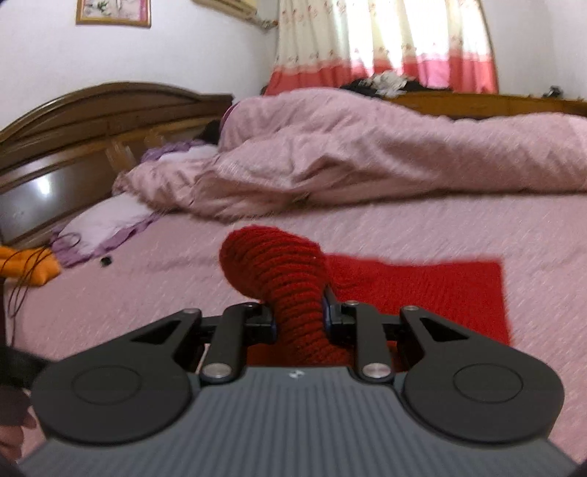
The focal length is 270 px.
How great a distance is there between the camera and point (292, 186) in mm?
623

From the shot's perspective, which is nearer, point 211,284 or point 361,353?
point 361,353

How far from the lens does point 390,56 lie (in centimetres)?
222.9

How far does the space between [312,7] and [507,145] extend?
2624 millimetres

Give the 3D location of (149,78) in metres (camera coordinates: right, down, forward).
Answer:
(-0.920, -0.913, 1.337)

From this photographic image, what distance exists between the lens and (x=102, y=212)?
781mm

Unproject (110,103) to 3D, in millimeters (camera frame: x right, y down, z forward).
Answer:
(-984, -643, 1087)

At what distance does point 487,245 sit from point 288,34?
2.770 m

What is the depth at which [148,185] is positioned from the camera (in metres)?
0.884

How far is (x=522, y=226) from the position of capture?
14.69 inches

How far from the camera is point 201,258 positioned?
1.622ft

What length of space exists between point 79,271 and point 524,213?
100.0 centimetres

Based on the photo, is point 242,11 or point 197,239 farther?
point 242,11

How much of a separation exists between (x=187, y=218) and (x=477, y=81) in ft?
8.611

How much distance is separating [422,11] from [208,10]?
75.95 inches

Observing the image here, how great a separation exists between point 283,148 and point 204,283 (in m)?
0.432

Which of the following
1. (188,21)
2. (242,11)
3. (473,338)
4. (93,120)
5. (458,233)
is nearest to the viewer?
(473,338)

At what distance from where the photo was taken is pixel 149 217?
825mm

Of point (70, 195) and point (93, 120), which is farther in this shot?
point (93, 120)

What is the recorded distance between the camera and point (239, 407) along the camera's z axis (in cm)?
4.4

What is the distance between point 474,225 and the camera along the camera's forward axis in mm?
423

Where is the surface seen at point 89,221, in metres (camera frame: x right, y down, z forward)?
(-0.691, -0.011, 0.716)

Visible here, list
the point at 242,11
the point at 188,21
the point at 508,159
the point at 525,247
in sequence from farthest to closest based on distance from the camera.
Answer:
1. the point at 242,11
2. the point at 188,21
3. the point at 508,159
4. the point at 525,247
